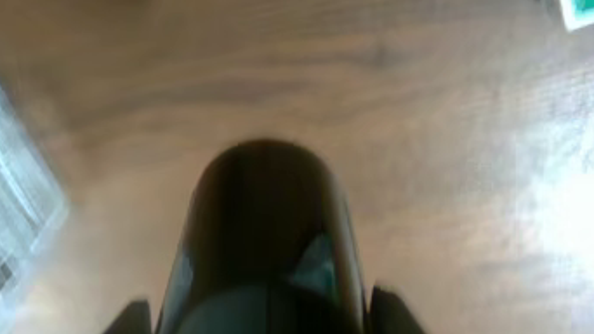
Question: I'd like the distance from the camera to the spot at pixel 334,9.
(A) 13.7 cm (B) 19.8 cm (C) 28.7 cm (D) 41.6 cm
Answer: (B) 19.8 cm

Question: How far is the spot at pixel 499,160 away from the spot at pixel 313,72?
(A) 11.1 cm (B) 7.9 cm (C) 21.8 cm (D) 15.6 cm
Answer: (B) 7.9 cm

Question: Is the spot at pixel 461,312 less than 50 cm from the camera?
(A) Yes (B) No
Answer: (A) Yes

